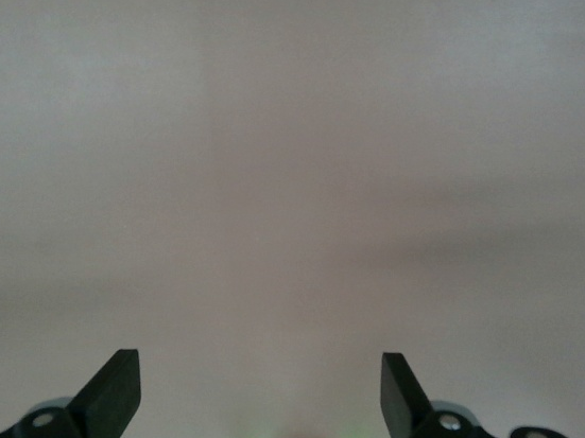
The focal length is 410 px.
Distance, the surface at (474, 109) to the surface at (42, 395)?
79.2cm
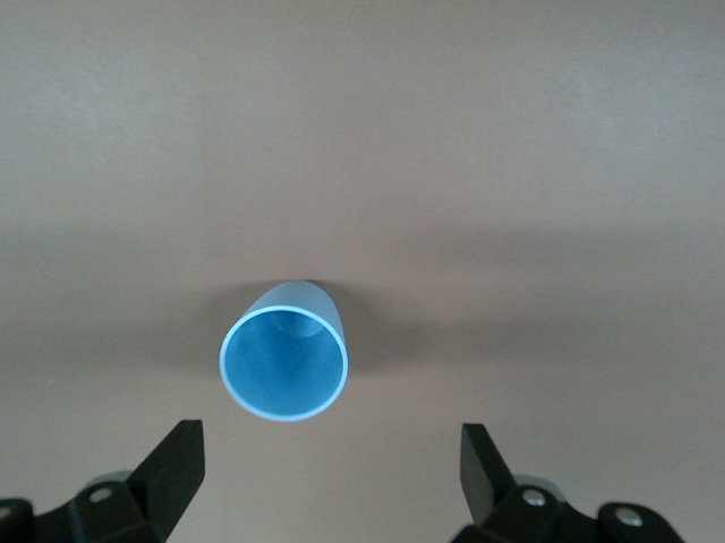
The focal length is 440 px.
Distance, the surface at (451, 118) to the surface at (589, 494)?
38.5cm
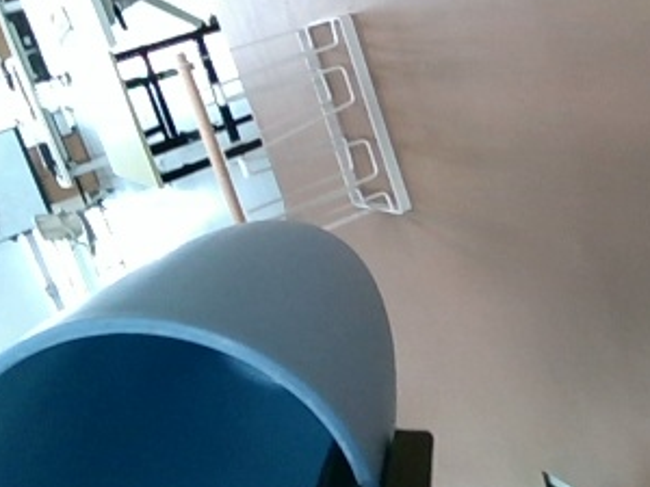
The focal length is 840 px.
Distance, the surface at (187, 433) to the surface at (599, 243)?
51.3cm
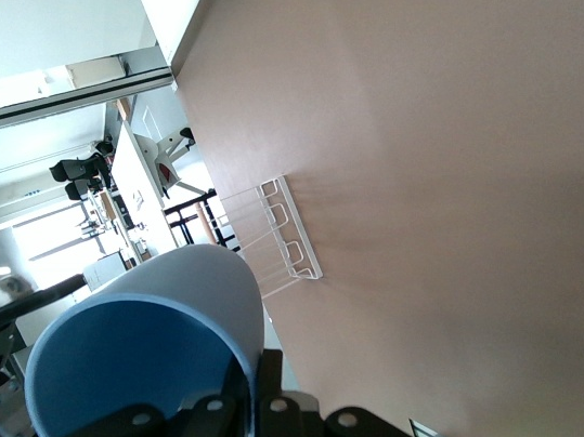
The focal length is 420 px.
Distance, the surface at (416, 82) to the surface at (520, 81)?
12.6cm
